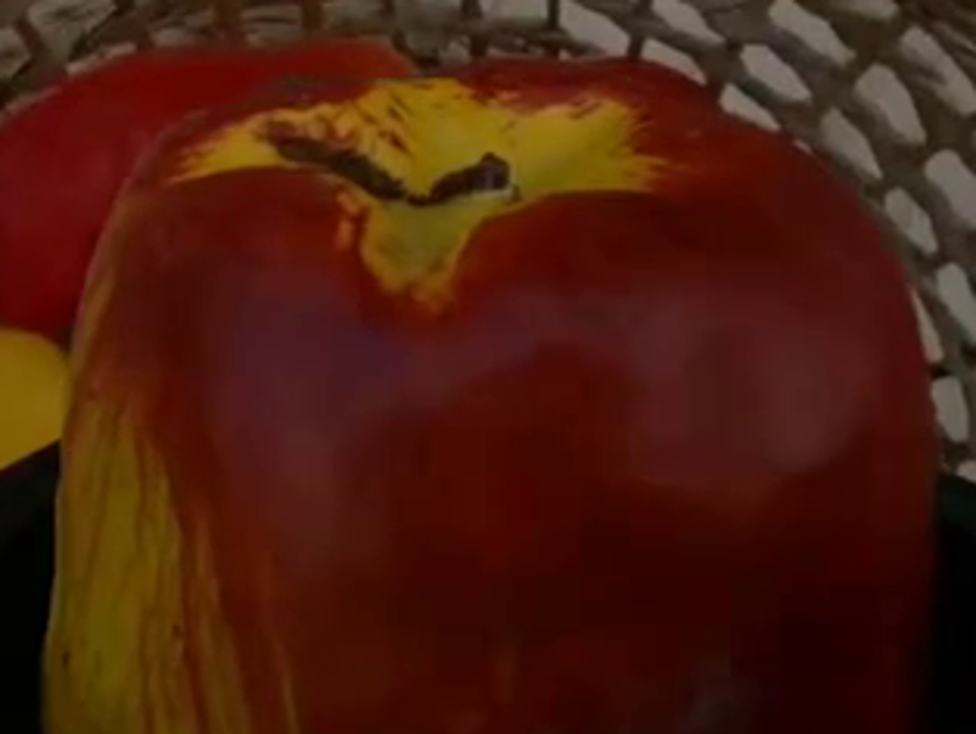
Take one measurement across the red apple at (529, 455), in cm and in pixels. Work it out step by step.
Actual span ≈ 6.5 cm
Endpoints: (63, 455), (934, 455)
Span in the image = 934 − 63 = 871 px
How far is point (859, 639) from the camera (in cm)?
7.0
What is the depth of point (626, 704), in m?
0.064
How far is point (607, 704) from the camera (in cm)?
6.4
